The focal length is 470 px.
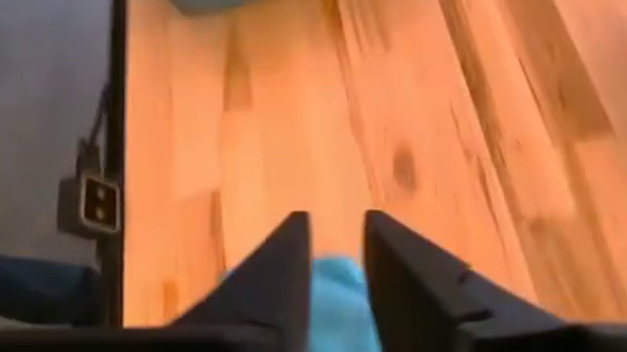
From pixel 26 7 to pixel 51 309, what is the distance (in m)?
1.45

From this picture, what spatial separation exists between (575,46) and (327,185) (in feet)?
0.75

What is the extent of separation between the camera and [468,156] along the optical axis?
14.49 inches

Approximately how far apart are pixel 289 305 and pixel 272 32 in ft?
1.37

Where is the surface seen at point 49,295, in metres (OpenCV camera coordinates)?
(-0.633, 0.285, 1.115)

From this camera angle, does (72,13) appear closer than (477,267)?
No

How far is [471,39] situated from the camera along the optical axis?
0.40 meters

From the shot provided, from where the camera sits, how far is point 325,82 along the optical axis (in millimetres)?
420

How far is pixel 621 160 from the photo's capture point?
0.34 m

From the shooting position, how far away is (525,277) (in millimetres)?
332

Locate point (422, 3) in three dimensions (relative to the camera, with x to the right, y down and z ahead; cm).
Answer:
(10.0, -15.8, 42.4)

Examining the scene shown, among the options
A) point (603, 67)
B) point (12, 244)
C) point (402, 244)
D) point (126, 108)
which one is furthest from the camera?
point (12, 244)

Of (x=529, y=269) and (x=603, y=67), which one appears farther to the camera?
(x=603, y=67)

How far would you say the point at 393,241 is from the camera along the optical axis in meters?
0.09

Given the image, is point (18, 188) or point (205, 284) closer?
point (205, 284)

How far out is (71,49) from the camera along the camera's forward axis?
69.41 inches

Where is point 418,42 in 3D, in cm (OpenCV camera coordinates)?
(9.2, -11.8, 41.1)

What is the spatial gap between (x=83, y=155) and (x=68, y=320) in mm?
938

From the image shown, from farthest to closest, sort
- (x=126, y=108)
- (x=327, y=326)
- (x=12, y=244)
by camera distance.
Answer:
(x=12, y=244), (x=126, y=108), (x=327, y=326)

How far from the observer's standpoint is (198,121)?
0.44 metres

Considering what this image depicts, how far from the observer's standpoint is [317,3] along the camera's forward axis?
451mm

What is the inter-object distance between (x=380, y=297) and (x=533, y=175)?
30.2 cm
